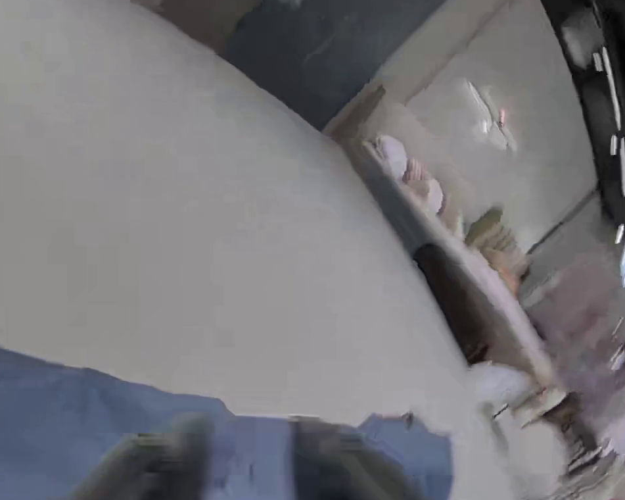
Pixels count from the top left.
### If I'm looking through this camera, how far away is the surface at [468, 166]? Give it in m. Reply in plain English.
The surface at [468, 166] sits about 3.89 m away.

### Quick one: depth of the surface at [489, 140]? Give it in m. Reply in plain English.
The camera is 3.71 m from the surface at [489, 140].

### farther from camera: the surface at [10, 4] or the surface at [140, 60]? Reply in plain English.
The surface at [140, 60] is farther.

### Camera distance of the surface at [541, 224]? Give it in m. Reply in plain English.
Roughly 5.02 m.

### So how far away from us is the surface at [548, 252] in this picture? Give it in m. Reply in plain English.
5.65 m, roughly.

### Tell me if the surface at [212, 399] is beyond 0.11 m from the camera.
Yes

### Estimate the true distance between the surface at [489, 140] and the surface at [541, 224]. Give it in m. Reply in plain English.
About 2.15 m.

